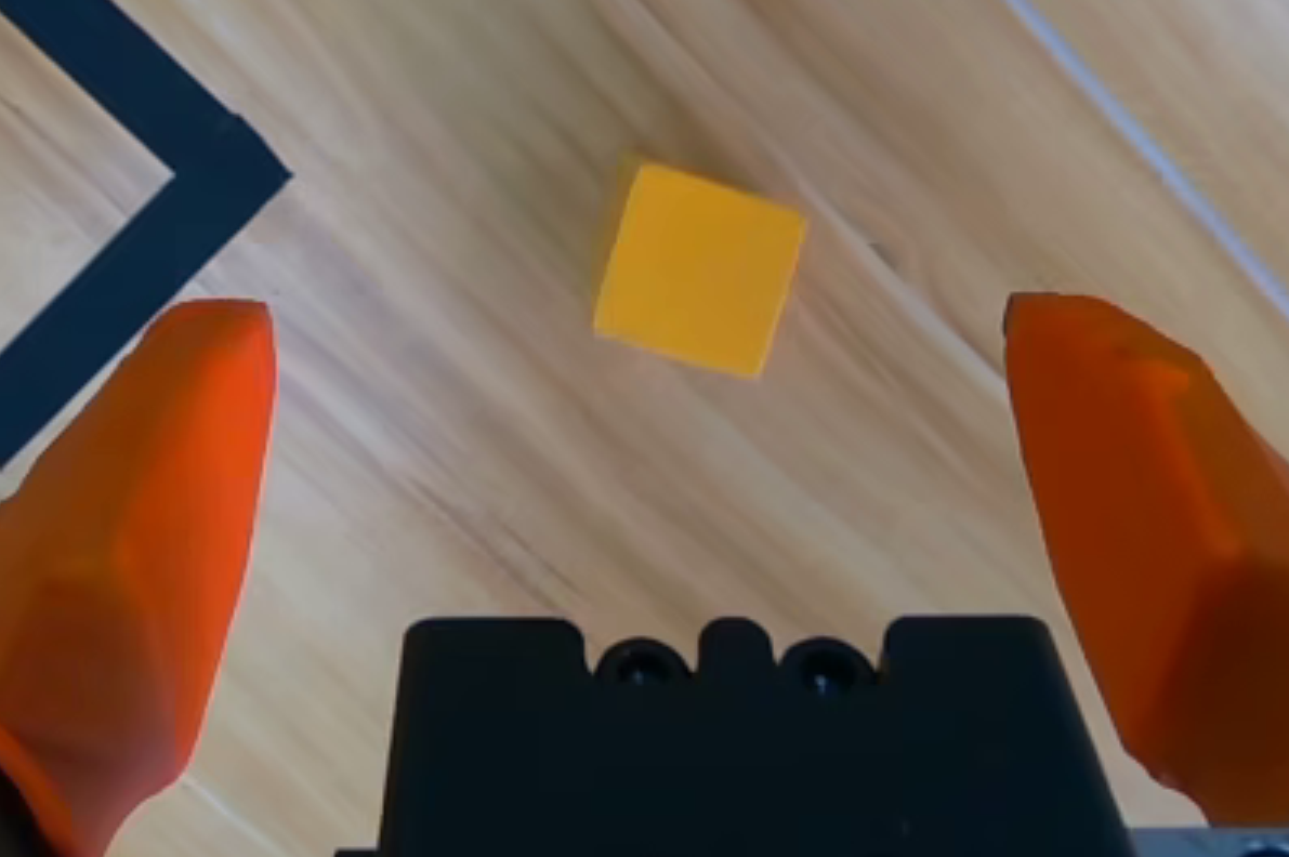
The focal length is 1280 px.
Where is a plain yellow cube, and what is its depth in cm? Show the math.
Pixel: (702, 261)
Endpoints: (614, 244), (784, 298)
Apparent size = √((784 - 614)² + (298 - 244)²) = 178 px
True size ≈ 3.9 cm
Depth = focal length · true size / apparent size = 1280 · 3.9 / 178 = 28.0 cm
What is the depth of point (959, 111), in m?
0.31
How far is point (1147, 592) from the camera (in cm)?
11.3
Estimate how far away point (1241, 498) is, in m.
0.11
